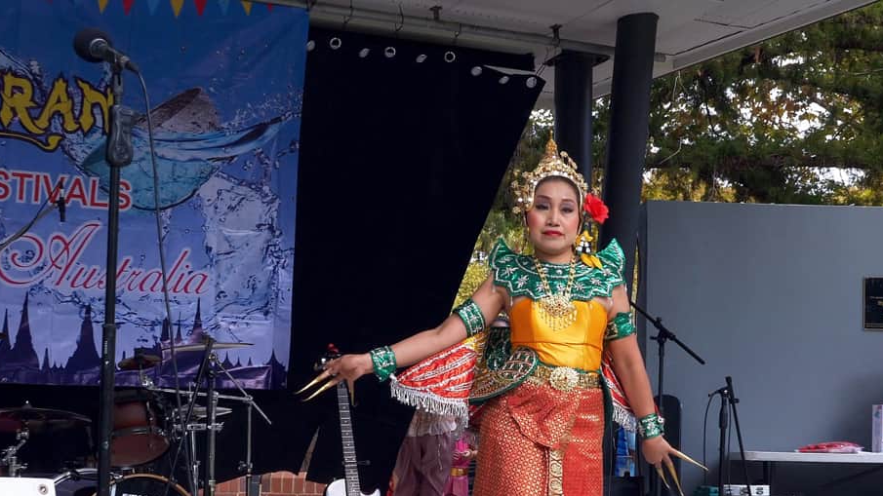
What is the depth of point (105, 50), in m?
3.20
